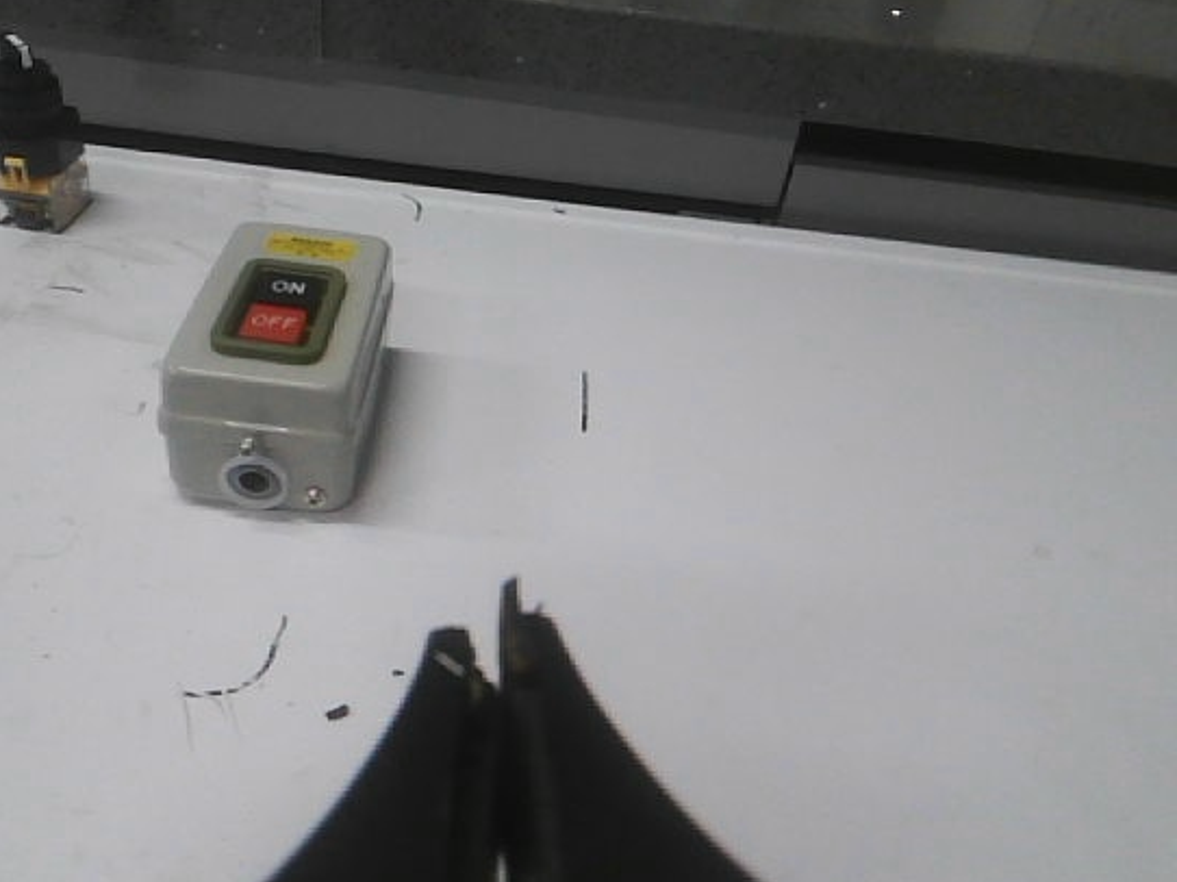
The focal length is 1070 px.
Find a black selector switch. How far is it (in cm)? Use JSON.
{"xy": [33, 131], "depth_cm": 43.6}
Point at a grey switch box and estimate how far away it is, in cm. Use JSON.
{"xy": [276, 363], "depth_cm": 31.4}
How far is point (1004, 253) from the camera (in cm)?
53.4
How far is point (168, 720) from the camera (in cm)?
27.2
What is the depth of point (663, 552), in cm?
33.8
